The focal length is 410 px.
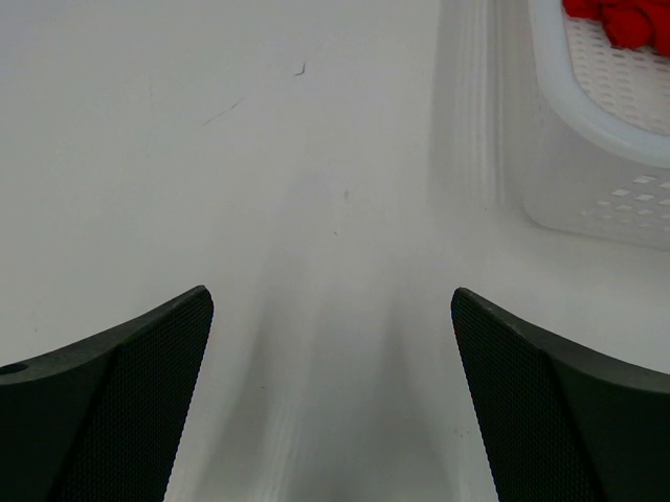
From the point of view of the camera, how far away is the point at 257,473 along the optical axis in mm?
178

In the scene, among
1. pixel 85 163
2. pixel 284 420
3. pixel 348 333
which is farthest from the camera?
pixel 85 163

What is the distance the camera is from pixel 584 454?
73 millimetres

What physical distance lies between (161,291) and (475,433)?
0.172 metres

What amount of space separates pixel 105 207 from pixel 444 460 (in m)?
0.231

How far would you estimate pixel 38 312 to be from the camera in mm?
212

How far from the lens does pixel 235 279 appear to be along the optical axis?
0.222 meters

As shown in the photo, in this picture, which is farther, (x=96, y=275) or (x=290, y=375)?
(x=96, y=275)

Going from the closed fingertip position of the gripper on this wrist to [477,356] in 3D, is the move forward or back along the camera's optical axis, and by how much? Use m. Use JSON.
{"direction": "back", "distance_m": 0.022}

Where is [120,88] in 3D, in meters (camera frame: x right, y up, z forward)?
(-0.157, 0.118, 0.296)

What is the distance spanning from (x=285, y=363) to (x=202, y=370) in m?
0.040

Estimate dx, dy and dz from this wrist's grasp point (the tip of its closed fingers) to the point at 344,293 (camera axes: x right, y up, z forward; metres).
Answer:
(0.007, -0.005, 0.069)

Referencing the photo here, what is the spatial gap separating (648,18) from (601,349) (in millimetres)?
260

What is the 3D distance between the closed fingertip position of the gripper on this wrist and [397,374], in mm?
72

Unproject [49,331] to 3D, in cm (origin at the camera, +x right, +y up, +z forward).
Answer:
(-14.7, -4.1, 20.7)

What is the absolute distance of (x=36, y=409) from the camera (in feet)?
0.214

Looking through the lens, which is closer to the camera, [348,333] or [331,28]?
[348,333]

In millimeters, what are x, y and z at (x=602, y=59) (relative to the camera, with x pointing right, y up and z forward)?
(202, 146, 309)

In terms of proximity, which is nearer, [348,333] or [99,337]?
[99,337]

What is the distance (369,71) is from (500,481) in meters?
0.280

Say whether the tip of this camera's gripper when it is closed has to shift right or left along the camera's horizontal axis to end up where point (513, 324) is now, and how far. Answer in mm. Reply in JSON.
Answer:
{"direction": "right", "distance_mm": 50}

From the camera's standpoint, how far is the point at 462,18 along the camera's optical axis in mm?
342

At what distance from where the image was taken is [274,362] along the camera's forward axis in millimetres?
201

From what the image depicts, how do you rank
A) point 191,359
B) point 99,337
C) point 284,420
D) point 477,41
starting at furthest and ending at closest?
point 477,41 > point 284,420 > point 191,359 > point 99,337

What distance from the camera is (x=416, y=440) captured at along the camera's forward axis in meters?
0.184

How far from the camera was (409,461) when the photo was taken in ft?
0.591

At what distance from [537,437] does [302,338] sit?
0.132m
